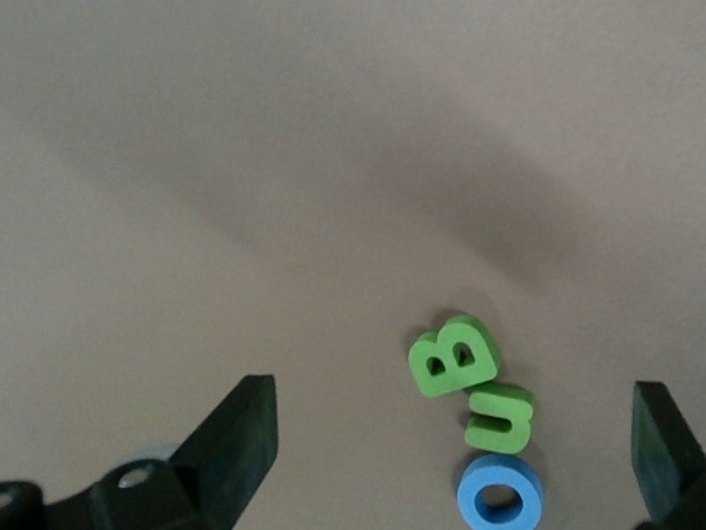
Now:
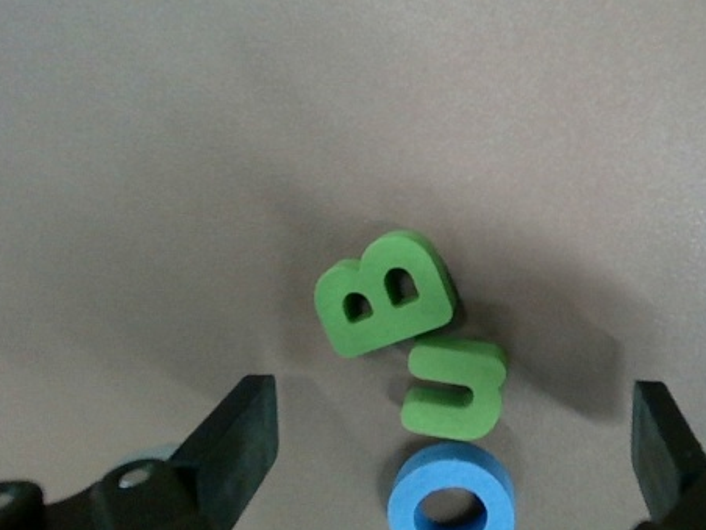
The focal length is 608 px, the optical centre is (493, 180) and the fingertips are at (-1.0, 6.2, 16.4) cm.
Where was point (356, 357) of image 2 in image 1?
[436, 397]
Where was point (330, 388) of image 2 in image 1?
[419, 416]
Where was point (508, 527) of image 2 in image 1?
[537, 512]
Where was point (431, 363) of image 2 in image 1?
[483, 403]
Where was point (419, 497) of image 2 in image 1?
[477, 489]
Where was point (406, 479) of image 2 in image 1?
[469, 477]
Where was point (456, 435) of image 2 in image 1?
[501, 450]
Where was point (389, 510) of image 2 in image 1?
[458, 496]
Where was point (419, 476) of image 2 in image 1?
[476, 475]
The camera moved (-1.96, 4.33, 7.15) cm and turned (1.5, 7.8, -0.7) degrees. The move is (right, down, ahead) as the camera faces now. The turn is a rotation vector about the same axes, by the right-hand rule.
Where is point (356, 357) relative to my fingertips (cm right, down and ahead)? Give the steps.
In image 1: (436, 397)
Lens distortion: small
Without the rotation = (436, 397) rotated by (-1.5, -7.8, 0.7) degrees = (347, 419)
Disparity in y = 419 - 357 = 62 px
Pixels from centre = 419 - 180 = 239 px
Depth = (focal length · move down - pixels from centre · move ahead) / disparity = (608 · 4.33 - 239 · 7.15) / 62 = (2632.64 - 1708.85) / 62 = 923.79 / 62 = 14.9 cm
Right of the camera = (x - centre x) · depth / focal length = (356 - 493) · 14.9 / 608 = -3.4 cm
Down from the camera = (y - centre y) · depth / focal length = (357 - 180) · 14.9 / 608 = 4.3 cm
From the fingertips = (right, down, depth) - fingertips = (-3.4, 4.3, 14.9) - (-1.0, 6.2, 16.4) = (-2.4, -1.9, -1.5) cm
Would the fingertips close on that exact spot? no
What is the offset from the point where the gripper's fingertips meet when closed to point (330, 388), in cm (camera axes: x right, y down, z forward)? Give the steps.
In image 1: (419, 416)
Lens distortion: small
Without the rotation = (419, 416) rotated by (-1.5, -7.8, 0.7) degrees = (329, 440)
Disparity in y = 440 - 388 = 52 px
Pixels from centre = 440 - 180 = 260 px
Depth = (focal length · move down - pixels from centre · move ahead) / disparity = (608 · 4.33 - 260 · 7.15) / 52 = (2632.64 - 1859) / 52 = 773.64 / 52 = 14.9 cm
Right of the camera = (x - centre x) · depth / focal length = (330 - 493) · 14.9 / 608 = -4.0 cm
Down from the camera = (y - centre y) · depth / focal length = (388 - 180) · 14.9 / 608 = 5.1 cm
From the fingertips = (right, down, depth) - fingertips = (-4.0, 5.1, 14.9) - (-1.0, 6.2, 16.4) = (-3.0, -1.1, -1.5) cm
Would the fingertips close on that exact spot? maybe
